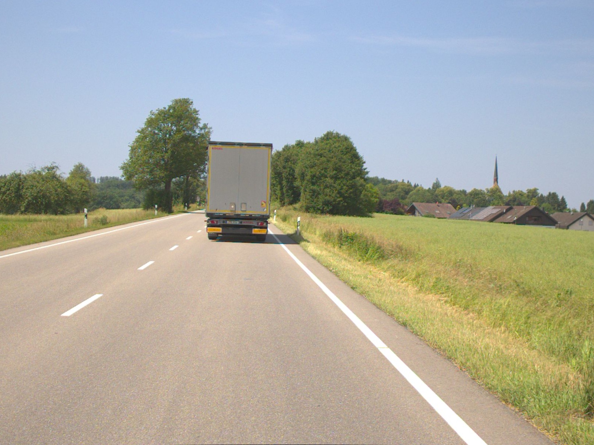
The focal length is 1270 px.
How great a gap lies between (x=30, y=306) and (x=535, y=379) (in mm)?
9294

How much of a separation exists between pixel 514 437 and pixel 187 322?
8247mm

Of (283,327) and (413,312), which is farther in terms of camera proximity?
(413,312)

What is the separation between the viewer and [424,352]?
13.4m

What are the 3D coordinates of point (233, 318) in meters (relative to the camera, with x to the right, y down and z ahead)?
(-0.85, 1.27, 17.01)

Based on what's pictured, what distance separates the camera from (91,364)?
11870 millimetres

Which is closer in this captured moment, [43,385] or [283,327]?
[43,385]

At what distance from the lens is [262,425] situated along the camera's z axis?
8.84 metres

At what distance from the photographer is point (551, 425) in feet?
28.8

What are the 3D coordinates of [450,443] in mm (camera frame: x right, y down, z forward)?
(1001, 1428, 8301)

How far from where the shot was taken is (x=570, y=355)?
52.4 feet

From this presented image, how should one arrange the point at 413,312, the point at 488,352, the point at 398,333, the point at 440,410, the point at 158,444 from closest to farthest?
the point at 158,444 < the point at 440,410 < the point at 488,352 < the point at 398,333 < the point at 413,312

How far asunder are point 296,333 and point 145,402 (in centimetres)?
556

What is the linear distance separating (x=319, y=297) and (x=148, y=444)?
13.1 m

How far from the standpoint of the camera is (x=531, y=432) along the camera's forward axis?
28.6 feet

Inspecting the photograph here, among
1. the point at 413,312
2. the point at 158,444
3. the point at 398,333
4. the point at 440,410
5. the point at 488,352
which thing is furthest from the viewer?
the point at 413,312

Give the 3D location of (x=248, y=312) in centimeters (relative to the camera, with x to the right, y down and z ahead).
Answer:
(-68, 126, 1789)

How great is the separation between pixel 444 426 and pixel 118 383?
307 centimetres

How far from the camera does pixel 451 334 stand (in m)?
14.9

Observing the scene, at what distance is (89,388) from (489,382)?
351cm

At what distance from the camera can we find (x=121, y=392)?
33.6 ft

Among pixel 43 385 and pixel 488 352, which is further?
pixel 488 352

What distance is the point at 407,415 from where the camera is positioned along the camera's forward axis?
30.8 ft
